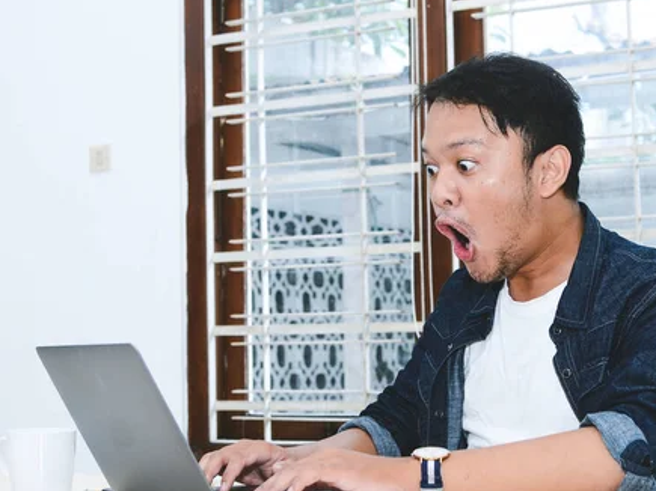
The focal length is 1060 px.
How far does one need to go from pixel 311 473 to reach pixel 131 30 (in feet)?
7.09

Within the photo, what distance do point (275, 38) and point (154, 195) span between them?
0.57 m

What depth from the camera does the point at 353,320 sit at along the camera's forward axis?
2.86 metres

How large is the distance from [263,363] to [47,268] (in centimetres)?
72

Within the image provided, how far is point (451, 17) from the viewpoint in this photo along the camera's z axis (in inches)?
107

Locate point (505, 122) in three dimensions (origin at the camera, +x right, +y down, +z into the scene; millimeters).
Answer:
(278, -192, 1649)

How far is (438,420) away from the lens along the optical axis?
5.78 ft

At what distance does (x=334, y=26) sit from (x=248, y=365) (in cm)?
97

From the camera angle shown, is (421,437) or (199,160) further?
(199,160)

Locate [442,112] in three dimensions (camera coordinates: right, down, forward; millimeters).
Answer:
(180, -210, 1665)

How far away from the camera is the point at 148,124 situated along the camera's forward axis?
3.06 m

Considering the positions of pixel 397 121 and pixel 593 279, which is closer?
pixel 593 279

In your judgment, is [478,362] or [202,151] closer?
[478,362]

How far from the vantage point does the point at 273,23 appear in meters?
3.08

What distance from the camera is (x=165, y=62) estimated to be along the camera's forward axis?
3.05 meters

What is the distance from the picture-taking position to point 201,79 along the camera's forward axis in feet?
9.88

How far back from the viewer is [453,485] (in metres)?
1.20

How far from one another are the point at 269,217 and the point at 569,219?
4.60 feet

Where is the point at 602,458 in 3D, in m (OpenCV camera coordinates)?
(0.31, 0.24, 1.21)

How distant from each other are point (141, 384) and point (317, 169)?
1.92 metres

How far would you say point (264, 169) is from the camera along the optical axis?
301cm
